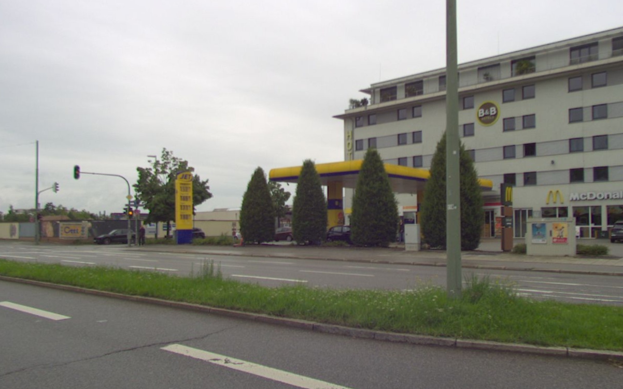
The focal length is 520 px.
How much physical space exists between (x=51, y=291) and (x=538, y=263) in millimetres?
17894

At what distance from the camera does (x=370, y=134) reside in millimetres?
62293

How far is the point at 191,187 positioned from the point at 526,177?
31.5 meters

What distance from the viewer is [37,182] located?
60059mm

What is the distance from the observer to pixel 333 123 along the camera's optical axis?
64982 mm

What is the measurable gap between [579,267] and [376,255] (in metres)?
11.1

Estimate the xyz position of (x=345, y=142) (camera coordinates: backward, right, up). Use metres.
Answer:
(-64.66, 4.27, 6.33)

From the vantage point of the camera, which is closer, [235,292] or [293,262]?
[235,292]

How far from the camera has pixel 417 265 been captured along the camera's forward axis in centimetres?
2239

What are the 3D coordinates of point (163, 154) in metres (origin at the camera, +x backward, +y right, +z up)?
(-47.11, -13.43, 3.48)

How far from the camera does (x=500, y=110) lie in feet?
170

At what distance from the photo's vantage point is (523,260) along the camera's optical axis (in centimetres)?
2260

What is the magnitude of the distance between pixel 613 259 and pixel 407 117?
3941 centimetres

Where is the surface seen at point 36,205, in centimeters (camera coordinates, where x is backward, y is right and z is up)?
(-5445, -2887, -112)

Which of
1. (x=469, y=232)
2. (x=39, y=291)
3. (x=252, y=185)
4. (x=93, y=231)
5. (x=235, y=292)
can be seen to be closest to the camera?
(x=235, y=292)

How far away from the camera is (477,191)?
2676 cm

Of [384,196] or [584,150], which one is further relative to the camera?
[584,150]

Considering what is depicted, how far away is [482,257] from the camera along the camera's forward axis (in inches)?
967

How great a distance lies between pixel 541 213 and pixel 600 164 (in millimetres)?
6519

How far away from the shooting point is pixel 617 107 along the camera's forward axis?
148 feet

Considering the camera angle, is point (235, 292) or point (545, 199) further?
point (545, 199)

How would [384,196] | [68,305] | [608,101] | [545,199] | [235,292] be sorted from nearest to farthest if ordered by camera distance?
[235,292]
[68,305]
[384,196]
[608,101]
[545,199]

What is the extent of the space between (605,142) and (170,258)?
1499 inches
